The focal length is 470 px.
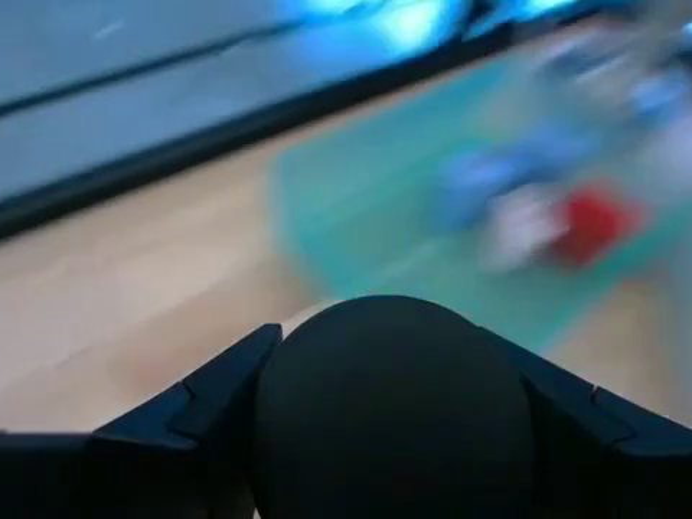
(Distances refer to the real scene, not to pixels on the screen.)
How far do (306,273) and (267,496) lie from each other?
0.258 metres

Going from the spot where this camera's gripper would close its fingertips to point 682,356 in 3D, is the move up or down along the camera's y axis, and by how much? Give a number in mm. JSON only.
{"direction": "down", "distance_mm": 47}

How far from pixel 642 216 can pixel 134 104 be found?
62.34 inches

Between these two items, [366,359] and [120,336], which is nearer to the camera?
[366,359]

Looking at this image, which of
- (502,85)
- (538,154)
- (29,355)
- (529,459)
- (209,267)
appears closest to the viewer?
(529,459)

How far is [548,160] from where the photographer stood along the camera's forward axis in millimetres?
355

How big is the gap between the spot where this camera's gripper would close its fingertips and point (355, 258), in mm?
227

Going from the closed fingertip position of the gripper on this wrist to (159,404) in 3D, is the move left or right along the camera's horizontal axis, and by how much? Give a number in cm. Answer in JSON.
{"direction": "left", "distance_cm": 3.2}

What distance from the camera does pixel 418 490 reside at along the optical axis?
2.59 inches

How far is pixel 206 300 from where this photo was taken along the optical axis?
0.301 metres

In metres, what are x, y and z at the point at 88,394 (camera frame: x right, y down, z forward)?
(-0.146, 0.076, 0.256)

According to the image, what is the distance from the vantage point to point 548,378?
0.078m

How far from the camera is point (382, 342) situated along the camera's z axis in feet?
0.245

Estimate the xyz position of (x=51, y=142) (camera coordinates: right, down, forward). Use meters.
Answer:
(-0.902, -0.360, 1.383)

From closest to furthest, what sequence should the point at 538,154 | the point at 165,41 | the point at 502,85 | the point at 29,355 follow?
1. the point at 29,355
2. the point at 538,154
3. the point at 502,85
4. the point at 165,41

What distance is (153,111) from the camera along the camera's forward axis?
1.532 metres

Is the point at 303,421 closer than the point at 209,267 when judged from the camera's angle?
Yes

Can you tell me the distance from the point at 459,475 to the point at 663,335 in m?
0.355

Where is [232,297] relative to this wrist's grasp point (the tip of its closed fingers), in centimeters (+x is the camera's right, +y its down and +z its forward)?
(-8.1, 0.5, 19.6)

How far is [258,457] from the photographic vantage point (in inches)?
2.80

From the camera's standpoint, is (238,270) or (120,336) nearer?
(120,336)

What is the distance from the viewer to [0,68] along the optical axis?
1544mm

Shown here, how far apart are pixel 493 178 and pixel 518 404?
0.894ft

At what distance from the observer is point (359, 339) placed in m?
0.075

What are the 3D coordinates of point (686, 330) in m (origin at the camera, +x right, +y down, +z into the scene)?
(0.232, 0.049, 0.324)
